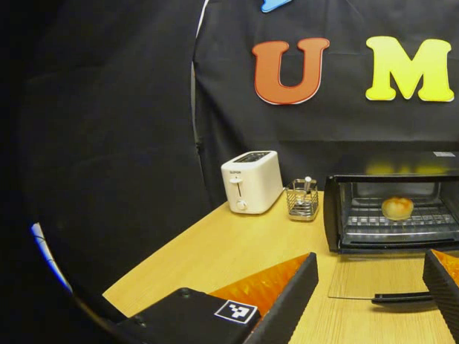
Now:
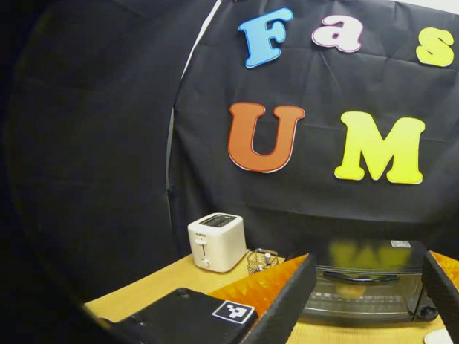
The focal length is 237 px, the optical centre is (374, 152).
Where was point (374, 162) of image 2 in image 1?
[404, 81]
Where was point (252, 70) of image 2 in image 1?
[269, 14]
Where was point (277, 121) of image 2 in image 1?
[302, 53]
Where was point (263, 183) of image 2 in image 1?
[294, 115]
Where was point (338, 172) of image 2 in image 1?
[369, 94]
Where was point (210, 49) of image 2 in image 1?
[222, 4]
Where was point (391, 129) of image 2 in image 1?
[417, 50]
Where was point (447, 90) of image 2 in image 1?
out of view
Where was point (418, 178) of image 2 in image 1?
[450, 96]
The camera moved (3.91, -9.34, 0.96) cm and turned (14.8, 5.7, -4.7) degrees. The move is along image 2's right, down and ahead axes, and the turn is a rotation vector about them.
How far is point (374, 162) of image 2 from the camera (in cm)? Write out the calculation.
Match in image 1: (404, 81)
Lens distortion: too large to triangulate
Depth ≈ 85.2 cm
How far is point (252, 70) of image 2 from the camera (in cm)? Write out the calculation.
Match in image 1: (269, 14)
Lens distortion: too large to triangulate
Depth ≈ 80.8 cm
